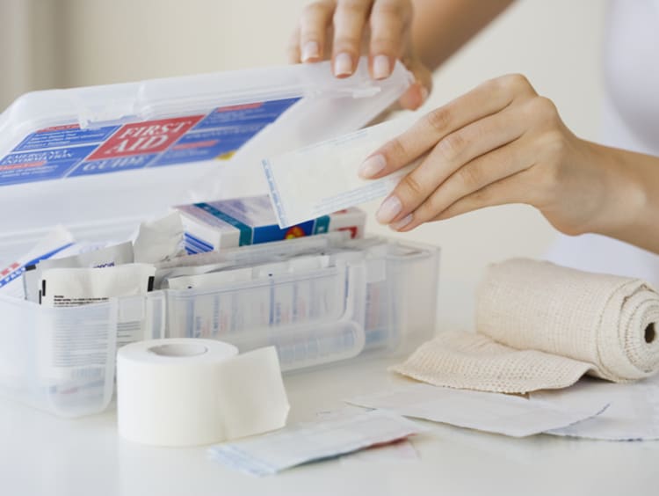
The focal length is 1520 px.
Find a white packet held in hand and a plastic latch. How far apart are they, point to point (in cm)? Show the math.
White packet held in hand: pixel (329, 174), depth ~ 71.0 cm
Plastic latch: pixel (106, 115), depth ~ 73.7 cm
Difference in the image plane ~ 11.2 cm
Depth difference = 73.7 - 71.0 = 2.7 cm
Total distance = sqrt(difference in the image plane**2 + depth difference**2) = sqrt(11.2**2 + 2.7**2) = 11.5 cm
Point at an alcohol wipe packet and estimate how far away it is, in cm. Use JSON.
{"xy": [313, 442], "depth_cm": 63.5}
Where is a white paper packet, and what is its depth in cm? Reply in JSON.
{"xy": [480, 409], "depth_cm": 68.3}
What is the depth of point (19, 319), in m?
0.665
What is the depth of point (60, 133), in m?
0.732
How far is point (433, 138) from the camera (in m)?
0.725
